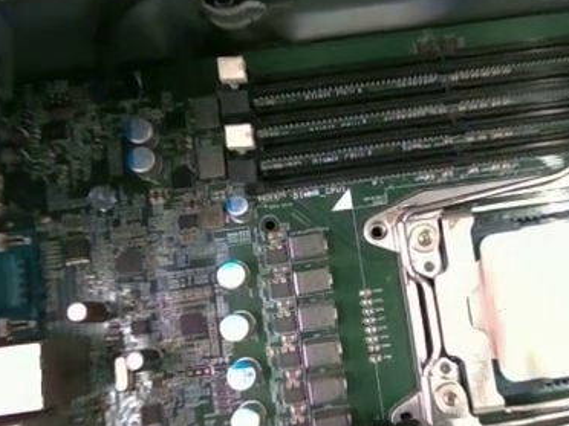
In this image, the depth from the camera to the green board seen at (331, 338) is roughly 17 cm.
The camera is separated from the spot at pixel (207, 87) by 19 cm.
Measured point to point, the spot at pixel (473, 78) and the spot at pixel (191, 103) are 9 cm apart.
